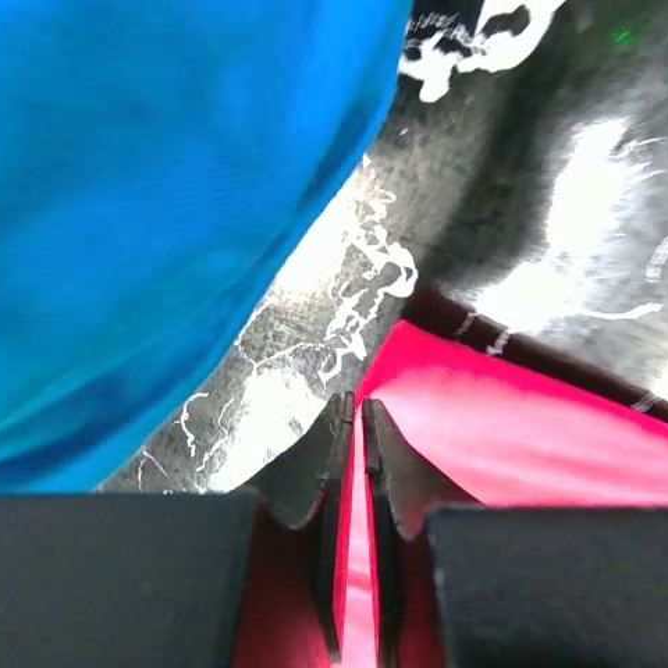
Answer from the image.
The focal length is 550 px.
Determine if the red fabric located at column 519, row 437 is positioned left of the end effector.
No.

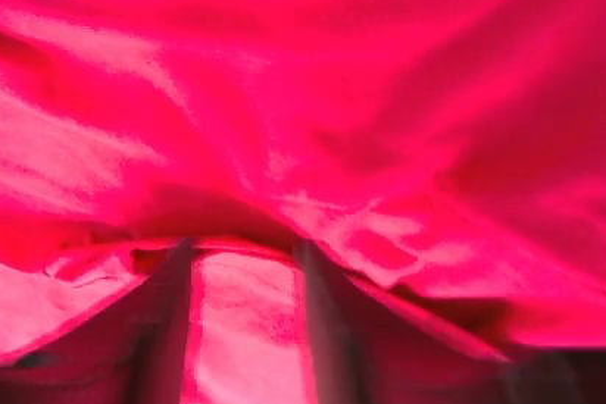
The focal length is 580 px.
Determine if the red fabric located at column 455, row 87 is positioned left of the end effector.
No.

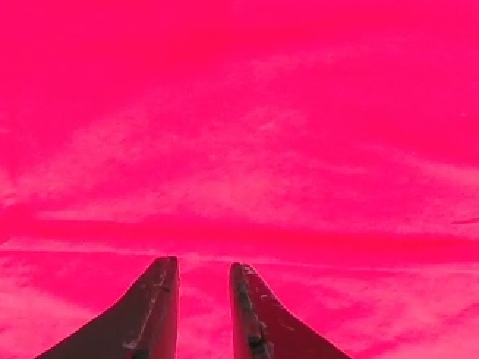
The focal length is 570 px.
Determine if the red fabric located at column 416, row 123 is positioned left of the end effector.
No.

